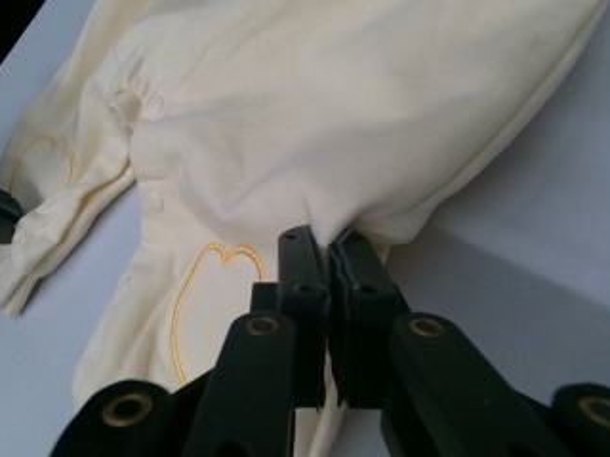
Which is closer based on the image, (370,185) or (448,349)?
(448,349)

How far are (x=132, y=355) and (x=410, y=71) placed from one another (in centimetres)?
13.9

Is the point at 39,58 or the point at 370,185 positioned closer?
the point at 370,185

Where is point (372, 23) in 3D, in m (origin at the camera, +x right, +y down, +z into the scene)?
(0.020, -0.062, 0.126)

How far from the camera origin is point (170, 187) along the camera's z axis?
17.0 cm

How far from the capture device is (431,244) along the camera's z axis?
5.32 inches

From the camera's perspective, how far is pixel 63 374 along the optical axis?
0.200 meters

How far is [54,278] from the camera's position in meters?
0.235

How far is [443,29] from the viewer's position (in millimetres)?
106

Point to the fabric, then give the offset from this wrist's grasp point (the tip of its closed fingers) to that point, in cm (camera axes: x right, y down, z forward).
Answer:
[332,98], offset (0.7, -4.4, 0.8)

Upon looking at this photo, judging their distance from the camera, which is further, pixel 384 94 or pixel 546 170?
pixel 546 170

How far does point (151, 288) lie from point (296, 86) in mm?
95

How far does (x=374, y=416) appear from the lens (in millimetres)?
109

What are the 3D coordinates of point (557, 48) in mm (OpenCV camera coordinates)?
(57, -41, 96)

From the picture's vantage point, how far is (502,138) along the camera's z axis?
0.100m

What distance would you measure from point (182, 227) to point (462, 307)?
0.106 meters

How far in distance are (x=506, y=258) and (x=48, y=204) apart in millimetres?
236

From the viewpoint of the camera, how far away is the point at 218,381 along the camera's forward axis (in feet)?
0.180
